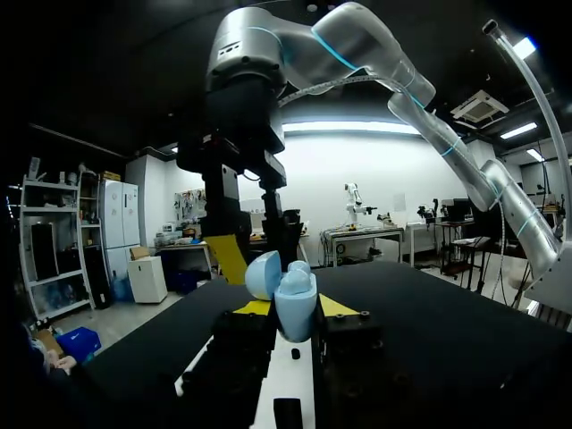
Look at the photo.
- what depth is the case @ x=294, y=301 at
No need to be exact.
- Roughly 9 centimetres.
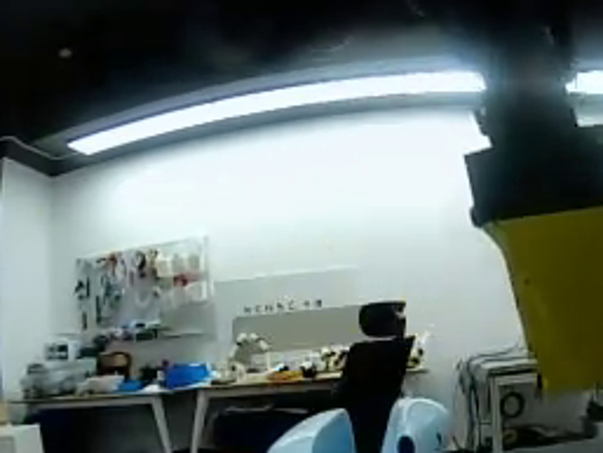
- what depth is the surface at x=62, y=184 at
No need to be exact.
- Roughly 389 centimetres.
